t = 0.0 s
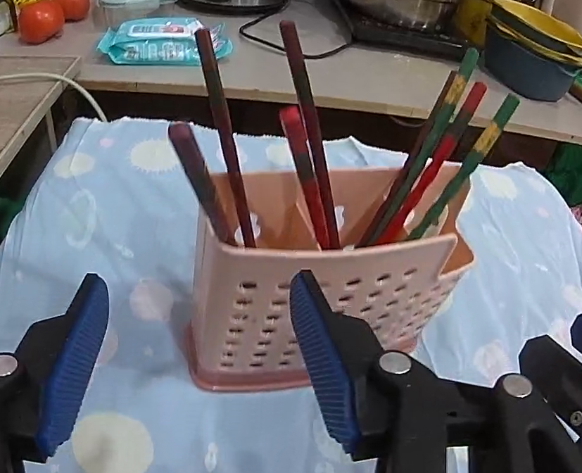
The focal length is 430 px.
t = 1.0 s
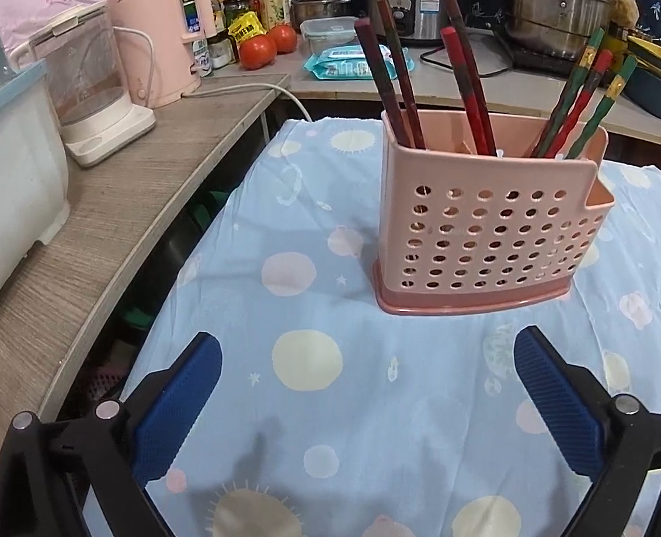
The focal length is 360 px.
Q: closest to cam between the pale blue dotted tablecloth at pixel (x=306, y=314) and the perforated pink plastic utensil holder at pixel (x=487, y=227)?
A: The perforated pink plastic utensil holder
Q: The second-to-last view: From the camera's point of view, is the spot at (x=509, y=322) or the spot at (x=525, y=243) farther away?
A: The spot at (x=525, y=243)
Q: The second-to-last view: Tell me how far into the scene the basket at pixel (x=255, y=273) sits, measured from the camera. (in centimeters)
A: 20.4 cm
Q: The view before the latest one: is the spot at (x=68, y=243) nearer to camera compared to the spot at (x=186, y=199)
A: Yes
